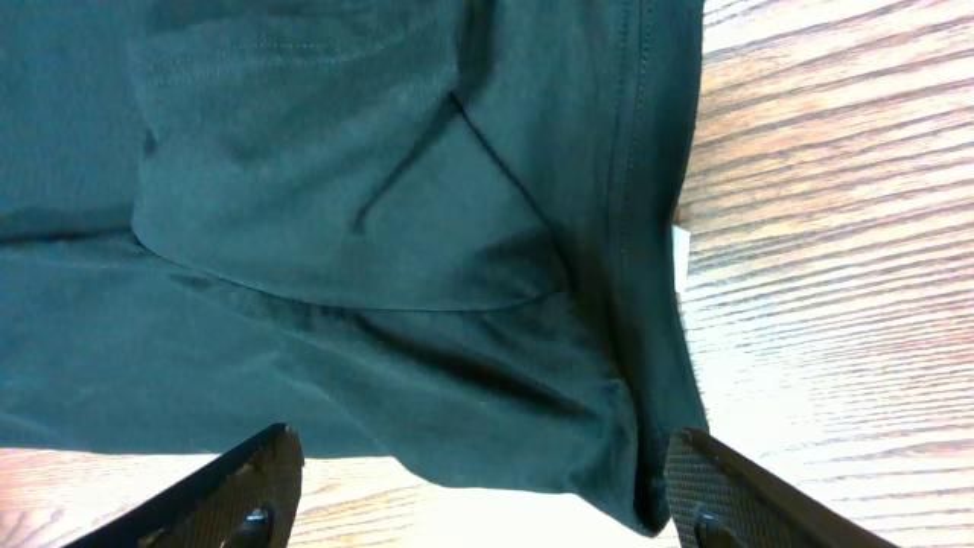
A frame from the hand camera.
(1) Sideways distance, fingertips to the black garment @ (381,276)?
Solution: left 4.4 cm
(2) From the camera, how far is the black garment?
Solution: 21.3 cm
